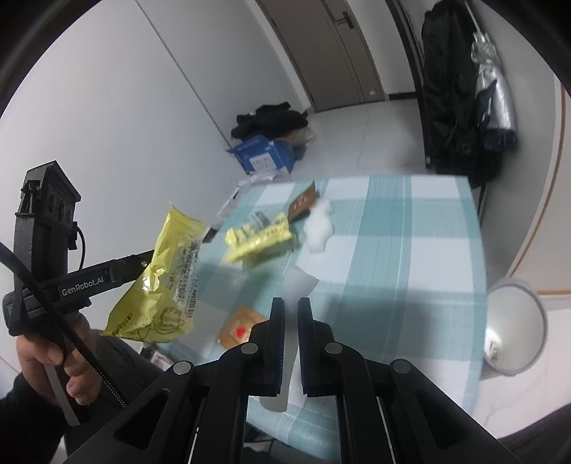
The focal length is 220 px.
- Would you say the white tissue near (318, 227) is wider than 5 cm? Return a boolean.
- False
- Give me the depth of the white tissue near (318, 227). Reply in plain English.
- That's 28.8 cm.
